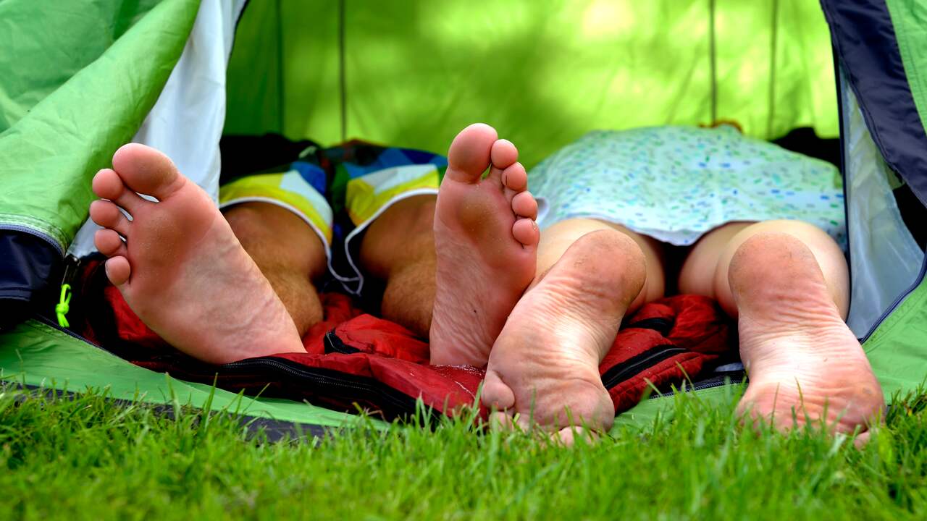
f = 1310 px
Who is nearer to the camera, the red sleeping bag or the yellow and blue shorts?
the red sleeping bag
